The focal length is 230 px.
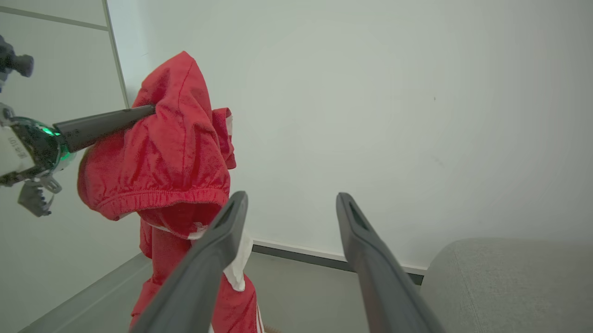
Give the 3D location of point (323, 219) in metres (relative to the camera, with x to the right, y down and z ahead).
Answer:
(0.100, 0.125, 0.799)

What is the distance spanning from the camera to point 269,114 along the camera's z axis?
75.8cm

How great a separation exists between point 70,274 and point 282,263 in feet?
2.342

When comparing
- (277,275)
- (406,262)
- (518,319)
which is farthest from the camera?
(277,275)

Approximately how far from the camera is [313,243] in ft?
2.787

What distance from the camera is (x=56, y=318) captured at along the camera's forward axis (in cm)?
65.2

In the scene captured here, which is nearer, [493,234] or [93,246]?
[493,234]

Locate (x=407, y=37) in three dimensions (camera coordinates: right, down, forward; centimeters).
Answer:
(27.7, -36.2, 53.7)

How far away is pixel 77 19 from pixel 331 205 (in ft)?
3.271

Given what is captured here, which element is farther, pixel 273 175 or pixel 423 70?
pixel 273 175

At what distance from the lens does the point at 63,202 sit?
2.137ft

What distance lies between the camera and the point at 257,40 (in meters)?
0.693

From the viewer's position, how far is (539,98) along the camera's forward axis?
1.530ft

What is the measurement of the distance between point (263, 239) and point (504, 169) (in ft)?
2.710

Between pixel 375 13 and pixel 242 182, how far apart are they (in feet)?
2.257

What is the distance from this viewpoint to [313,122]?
0.705 metres

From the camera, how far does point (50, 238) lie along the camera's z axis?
0.628 metres
